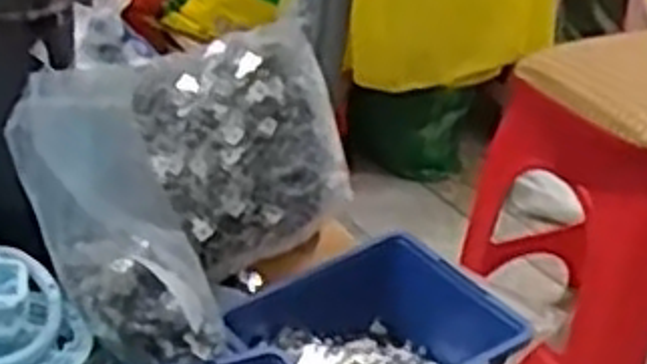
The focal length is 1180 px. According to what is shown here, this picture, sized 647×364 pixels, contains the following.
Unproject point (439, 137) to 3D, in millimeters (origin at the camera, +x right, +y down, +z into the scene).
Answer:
(223, -85, 2339)

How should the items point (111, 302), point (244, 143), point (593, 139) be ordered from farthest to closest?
point (593, 139) → point (244, 143) → point (111, 302)

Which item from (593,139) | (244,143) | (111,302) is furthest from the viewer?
(593,139)

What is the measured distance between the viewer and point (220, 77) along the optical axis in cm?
70.5

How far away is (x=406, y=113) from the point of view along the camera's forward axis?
226.9 centimetres

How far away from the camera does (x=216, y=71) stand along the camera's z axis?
708mm

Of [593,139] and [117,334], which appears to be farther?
[593,139]

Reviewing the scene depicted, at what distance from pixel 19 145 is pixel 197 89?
0.136 meters

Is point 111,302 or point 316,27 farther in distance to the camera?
point 316,27

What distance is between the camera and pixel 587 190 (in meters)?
1.606

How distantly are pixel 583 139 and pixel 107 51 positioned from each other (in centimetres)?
83.7

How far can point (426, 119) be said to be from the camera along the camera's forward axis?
7.572 feet

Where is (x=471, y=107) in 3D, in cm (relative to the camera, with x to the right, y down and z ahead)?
(28.4, -14.3, 233.7)

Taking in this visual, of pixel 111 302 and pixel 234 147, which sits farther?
pixel 234 147

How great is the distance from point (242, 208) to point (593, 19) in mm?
1813

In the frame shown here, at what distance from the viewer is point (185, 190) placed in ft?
2.272

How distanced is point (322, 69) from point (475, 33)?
144.1 cm

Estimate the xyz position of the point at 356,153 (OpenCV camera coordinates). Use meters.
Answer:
(0.063, -0.054, 2.307)

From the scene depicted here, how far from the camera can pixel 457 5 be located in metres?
2.105

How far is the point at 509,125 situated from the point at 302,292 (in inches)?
41.43

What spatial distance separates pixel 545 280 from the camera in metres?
2.129

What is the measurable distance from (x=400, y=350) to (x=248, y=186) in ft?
0.442

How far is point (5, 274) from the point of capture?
66.0 centimetres
